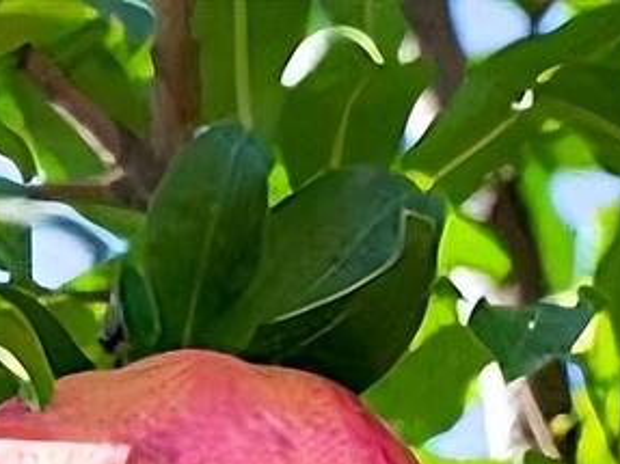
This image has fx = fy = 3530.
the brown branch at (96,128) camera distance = 67 cm
